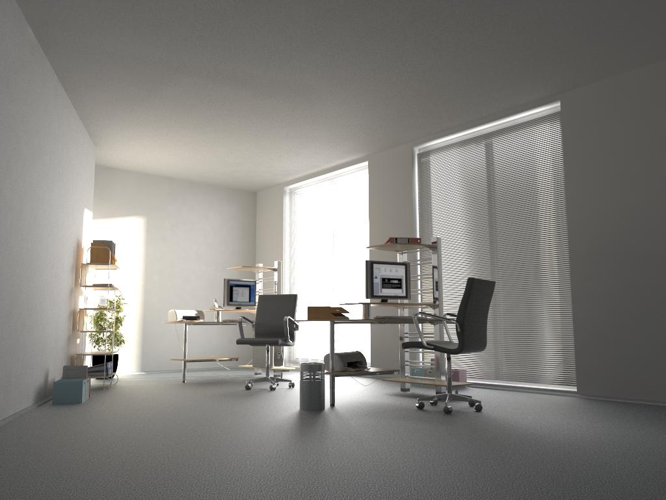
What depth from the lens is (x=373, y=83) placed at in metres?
5.55

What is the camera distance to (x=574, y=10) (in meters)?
4.28

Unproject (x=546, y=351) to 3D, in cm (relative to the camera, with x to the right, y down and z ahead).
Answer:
(214, 102, 581)

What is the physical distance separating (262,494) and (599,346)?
13.3 feet

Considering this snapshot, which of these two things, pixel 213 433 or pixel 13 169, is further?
pixel 13 169

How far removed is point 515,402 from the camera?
200 inches

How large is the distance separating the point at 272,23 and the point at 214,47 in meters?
0.65

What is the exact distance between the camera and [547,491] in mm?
2367

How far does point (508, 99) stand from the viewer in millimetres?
5965

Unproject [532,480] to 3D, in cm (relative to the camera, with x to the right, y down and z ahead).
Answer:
(87, 101, 253)

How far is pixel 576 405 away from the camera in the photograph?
4.89 meters

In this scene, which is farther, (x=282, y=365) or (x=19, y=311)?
(x=282, y=365)

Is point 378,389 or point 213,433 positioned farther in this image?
point 378,389

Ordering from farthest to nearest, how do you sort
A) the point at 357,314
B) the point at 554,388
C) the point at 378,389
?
1. the point at 357,314
2. the point at 378,389
3. the point at 554,388

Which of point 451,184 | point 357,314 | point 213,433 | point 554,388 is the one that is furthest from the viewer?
point 357,314

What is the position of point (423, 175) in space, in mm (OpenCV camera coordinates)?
(1132, -936, 7251)

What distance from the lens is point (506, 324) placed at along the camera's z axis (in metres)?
6.17

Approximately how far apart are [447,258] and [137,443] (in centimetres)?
442

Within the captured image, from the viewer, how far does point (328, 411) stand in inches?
180

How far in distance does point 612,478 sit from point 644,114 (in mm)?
3782

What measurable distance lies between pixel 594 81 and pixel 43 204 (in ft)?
17.1

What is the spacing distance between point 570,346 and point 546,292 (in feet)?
1.90

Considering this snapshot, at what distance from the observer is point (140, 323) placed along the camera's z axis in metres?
8.50
